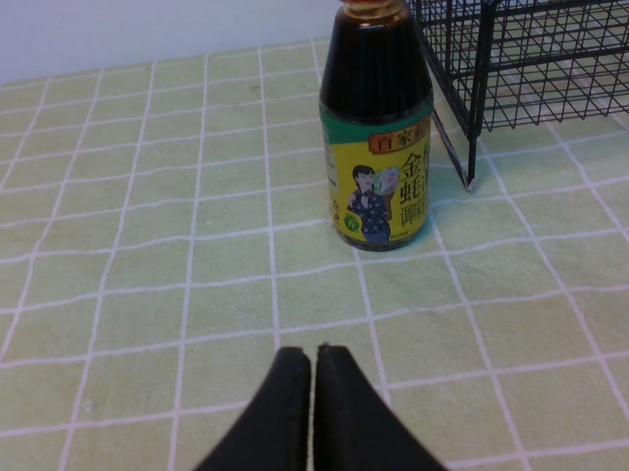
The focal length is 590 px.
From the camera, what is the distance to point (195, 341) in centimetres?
29.6

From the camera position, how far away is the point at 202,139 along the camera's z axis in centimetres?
44.1

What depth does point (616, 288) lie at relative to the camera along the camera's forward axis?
299 millimetres

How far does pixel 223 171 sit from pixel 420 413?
0.224m

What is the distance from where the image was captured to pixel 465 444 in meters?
0.243

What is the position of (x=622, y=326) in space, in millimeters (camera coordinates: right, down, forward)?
(144, 43, 282)

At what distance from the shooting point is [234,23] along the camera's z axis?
1.761 ft

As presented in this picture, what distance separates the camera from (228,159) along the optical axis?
0.418m

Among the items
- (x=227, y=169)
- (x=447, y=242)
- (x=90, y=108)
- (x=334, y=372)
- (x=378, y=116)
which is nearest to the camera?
(x=334, y=372)

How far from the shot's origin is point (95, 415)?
26.8 cm

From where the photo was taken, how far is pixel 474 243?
0.332m

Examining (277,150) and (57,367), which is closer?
(57,367)

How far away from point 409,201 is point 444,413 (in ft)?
0.366

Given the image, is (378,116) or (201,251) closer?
(378,116)

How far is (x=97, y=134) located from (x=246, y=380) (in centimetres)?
27.5

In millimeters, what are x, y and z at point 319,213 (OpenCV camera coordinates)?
(3, -14, 364)

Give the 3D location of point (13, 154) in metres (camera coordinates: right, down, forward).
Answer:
(-0.231, -0.063, 0.451)

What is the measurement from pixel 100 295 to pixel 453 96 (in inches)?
9.68

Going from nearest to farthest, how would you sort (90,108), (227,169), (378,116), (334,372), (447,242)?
(334,372)
(378,116)
(447,242)
(227,169)
(90,108)

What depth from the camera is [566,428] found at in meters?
0.246

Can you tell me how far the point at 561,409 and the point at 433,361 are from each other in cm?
5.6

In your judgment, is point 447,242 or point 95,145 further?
point 95,145

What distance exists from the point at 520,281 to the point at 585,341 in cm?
4.4
